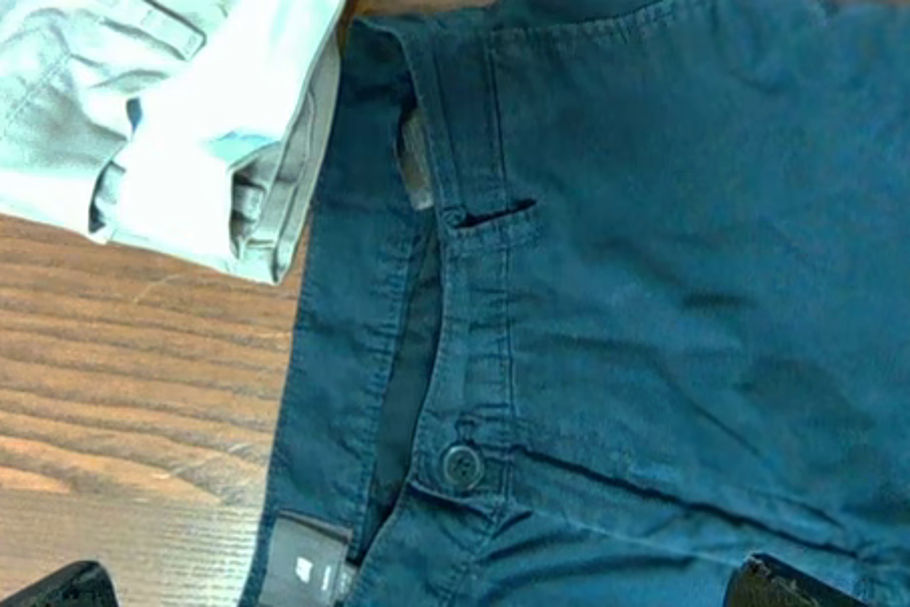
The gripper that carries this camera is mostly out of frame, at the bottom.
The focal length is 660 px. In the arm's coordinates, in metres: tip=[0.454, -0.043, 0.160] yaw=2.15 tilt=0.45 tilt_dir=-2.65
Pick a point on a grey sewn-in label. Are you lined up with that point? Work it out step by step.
Grey sewn-in label: pixel (308, 579)
Going straight down, the gripper lands at: (401, 444)
Error right in the image: about -0.037 m
Error up in the image: about -0.055 m
Image right, in the arm's axes = (cos(yaw), sin(yaw)) = (cos(2.15), sin(2.15)) = (-0.547, 0.837)
Image up, in the arm's axes = (-sin(yaw), cos(yaw)) = (-0.837, -0.547)
Move = error right * image right + error up * image up = -0.037 * (-0.547, 0.837) + (-0.055) * (-0.837, -0.547) = (0.066, -0.001) m
Goal = tip + move = (0.454, -0.043) + (0.066, -0.001) = (0.520, -0.044) m
Distance to move = sqrt(0.066^2 + (-0.001)^2) = 0.066 m
Lined up (within 0.02 m)? 0.066 >= 0.02, so no
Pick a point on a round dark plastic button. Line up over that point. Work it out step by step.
Round dark plastic button: pixel (461, 461)
Going straight down, the gripper lands at: (401, 444)
Error right in the image: about 0.024 m
Error up in the image: about -0.006 m
Image right, in the arm's axes = (cos(yaw), sin(yaw)) = (cos(2.15), sin(2.15)) = (-0.547, 0.837)
Image up, in the arm's axes = (-sin(yaw), cos(yaw)) = (-0.837, -0.547)
Move = error right * image right + error up * image up = 0.024 * (-0.547, 0.837) + (-0.006) * (-0.837, -0.547) = (-0.008, 0.023) m
Goal = tip + move = (0.454, -0.043) + (-0.008, 0.023) = (0.446, -0.020) m
Distance to move = sqrt((-0.008)^2 + 0.023^2) = 0.024 m
Lined up already (within 0.02 m)? 0.024 >= 0.02, so no
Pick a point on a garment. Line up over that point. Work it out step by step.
Garment: pixel (673, 360)
Going straight down, the gripper lands at: (401, 444)
Error right in the image: about 0.110 m
Error up in the image: about 0.035 m
Image right, in the arm's axes = (cos(yaw), sin(yaw)) = (cos(2.15), sin(2.15)) = (-0.547, 0.837)
Image up, in the arm's axes = (-sin(yaw), cos(yaw)) = (-0.837, -0.547)
Move = error right * image right + error up * image up = 0.110 * (-0.547, 0.837) + 0.035 * (-0.837, -0.547) = (-0.089, 0.073) m
Goal = tip + move = (0.454, -0.043) + (-0.089, 0.073) = (0.365, 0.030) m
Distance to move = sqrt((-0.089)^2 + 0.073^2) = 0.115 m
Lined up already (within 0.02 m)? 0.115 >= 0.02, so no
